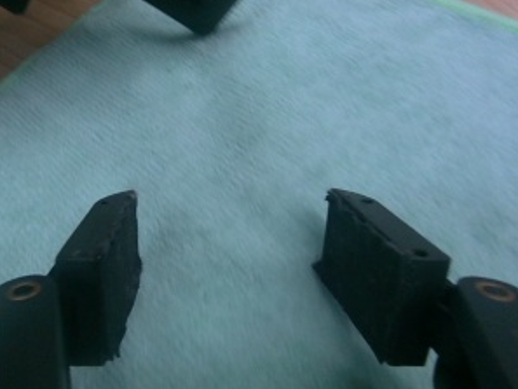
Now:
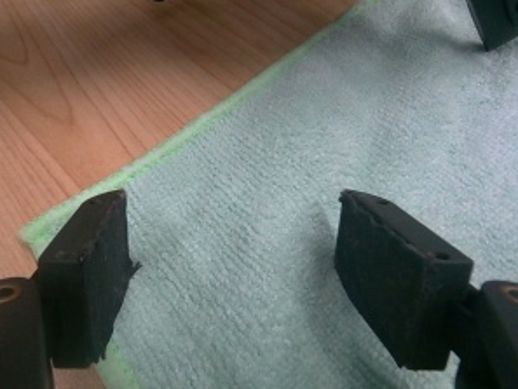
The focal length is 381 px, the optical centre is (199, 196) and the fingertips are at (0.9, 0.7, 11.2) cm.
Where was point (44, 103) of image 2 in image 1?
out of view
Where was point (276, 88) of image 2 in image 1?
out of view
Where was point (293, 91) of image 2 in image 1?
out of view
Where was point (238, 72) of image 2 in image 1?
out of view
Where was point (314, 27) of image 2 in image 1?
[32, 46]
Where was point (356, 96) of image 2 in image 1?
[58, 109]
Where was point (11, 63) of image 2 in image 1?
out of view
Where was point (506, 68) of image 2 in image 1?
[216, 50]
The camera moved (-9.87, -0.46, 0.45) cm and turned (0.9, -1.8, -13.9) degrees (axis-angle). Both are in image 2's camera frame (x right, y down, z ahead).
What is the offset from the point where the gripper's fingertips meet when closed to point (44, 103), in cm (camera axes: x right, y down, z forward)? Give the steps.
Match in image 1: out of view, so can't triangulate
Depth by eye ≈ 14.1 cm
Right of the camera = (x − centre x) × depth ÷ focal length = (44 − 199) × 14.1 ÷ 381 = -5.7 cm
Down from the camera = (y − centre y) × depth ÷ focal length = (103 − 196) × 14.1 ÷ 381 = -3.4 cm
Offset = (right, down, depth) − fingertips = (-5.7, -3.4, 14.1) − (0.9, 0.7, 11.2) = (-6.6, -4.1, 2.9) cm
Is that point where the fingertips would close? no
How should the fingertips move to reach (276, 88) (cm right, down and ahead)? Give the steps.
Match in image 1: out of view, so can't triangulate
Depth by eye ≈ 14.3 cm
Right of the camera = (x − centre x) × depth ÷ focal length = (276 − 199) × 14.3 ÷ 381 = 2.9 cm
Down from the camera = (y − centre y) × depth ÷ focal length = (88 − 196) × 14.3 ÷ 381 = -4.1 cm
Offset = (right, down, depth) − fingertips = (2.9, -4.1, 14.3) − (0.9, 0.7, 11.2) = (2.0, -4.8, 3.1) cm
Is that point where the fingertips would close? no
